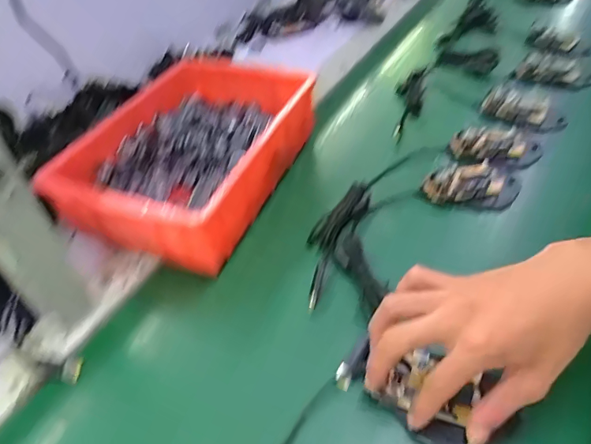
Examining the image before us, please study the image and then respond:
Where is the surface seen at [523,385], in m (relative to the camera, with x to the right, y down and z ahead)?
(0.151, 0.108, 0.303)

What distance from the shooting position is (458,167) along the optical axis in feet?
1.729

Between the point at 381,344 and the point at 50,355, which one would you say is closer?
the point at 381,344

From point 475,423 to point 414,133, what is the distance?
0.436 meters

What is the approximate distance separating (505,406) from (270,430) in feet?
0.687

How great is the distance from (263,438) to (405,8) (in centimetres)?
102.6

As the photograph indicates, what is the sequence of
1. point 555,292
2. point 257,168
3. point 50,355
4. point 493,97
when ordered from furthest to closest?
point 493,97 > point 257,168 > point 50,355 > point 555,292

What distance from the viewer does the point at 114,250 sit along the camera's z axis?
48.7cm

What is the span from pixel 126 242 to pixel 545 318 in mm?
381

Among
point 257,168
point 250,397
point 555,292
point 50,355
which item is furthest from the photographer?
point 257,168

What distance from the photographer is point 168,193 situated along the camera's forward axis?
545 mm

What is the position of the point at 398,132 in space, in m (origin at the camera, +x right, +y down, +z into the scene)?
(0.133, -0.115, 0.588)

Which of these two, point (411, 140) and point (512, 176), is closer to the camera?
point (512, 176)

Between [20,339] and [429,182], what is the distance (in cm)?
43.5

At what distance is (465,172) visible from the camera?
20.84 inches

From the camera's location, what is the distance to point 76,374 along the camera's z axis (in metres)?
0.395

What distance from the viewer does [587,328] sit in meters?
0.301

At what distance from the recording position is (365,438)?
13.86 inches

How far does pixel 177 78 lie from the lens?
2.060 ft

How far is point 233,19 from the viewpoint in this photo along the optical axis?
1.557 metres

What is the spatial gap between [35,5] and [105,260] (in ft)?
5.097

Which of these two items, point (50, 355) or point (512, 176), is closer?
point (50, 355)

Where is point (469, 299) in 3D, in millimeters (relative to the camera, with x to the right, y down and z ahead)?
(120, 54, 315)
